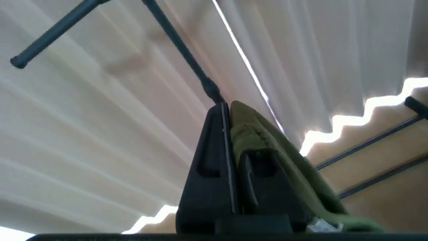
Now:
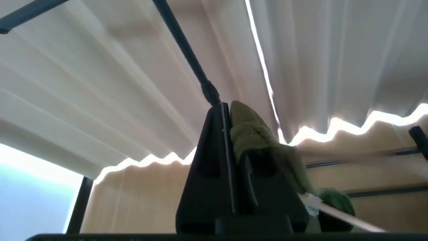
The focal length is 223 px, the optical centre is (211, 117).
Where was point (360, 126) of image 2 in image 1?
[361, 115]
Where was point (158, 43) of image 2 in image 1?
[151, 74]
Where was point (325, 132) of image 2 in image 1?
[331, 131]
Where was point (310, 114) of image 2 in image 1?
[311, 117]
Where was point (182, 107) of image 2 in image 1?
[186, 137]
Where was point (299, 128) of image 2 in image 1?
[305, 134]
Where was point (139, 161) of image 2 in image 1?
[154, 216]
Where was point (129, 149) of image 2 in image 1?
[142, 204]
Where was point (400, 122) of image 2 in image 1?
[396, 101]
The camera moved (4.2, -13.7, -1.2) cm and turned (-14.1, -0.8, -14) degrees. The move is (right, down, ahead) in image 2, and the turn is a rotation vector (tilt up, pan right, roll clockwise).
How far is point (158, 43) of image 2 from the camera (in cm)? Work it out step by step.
In image 1: (151, 74)
Lens distortion: small
Without the rotation = (151, 74) rotated by (14.1, 0.8, 14) degrees = (169, -1)
Shift in y = -1 - 43 = -44 px
Pixels from centre = -1 - 117 = -118 px
Depth = (focal length * move down - pixels from centre * move ahead) / shift = (223 * (-13.7) - (-118) * (-1.2)) / (-44) = (-3055.1 - 141.6) / (-44) = -3196.7 / (-44) = 72.7 cm
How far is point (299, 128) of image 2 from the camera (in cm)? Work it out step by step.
In image 1: (305, 134)
Lens distortion: small
Without the rotation = (305, 134) rotated by (14.1, 0.8, 14) degrees = (308, 102)
Shift in y = 102 - 128 = -26 px
Pixels from centre = 102 - 117 = -15 px
Depth = (focal length * move down - pixels from centre * move ahead) / shift = (223 * (-13.7) - (-15) * (-1.2)) / (-26) = (-3055.1 - 18) / (-26) = -3073.1 / (-26) = 118.2 cm
